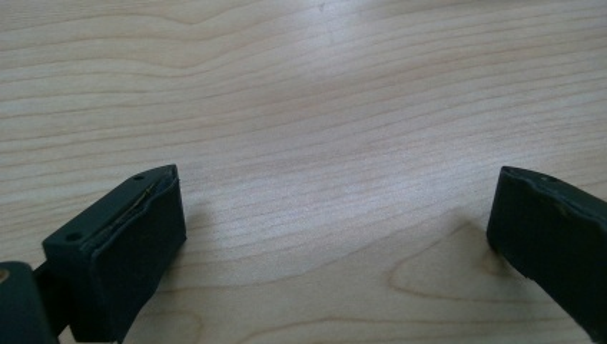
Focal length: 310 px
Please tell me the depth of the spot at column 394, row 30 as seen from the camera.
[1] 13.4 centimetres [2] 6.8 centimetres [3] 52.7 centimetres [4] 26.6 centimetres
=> 1
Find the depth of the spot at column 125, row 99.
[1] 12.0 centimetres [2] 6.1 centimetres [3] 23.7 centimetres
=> 1
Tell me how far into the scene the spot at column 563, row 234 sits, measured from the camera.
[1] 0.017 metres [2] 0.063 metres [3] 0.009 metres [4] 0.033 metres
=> 2
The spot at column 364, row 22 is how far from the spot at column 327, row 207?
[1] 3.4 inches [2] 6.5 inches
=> 1
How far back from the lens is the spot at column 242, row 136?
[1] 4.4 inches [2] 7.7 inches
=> 1
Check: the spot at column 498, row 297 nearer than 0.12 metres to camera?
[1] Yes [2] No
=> 1
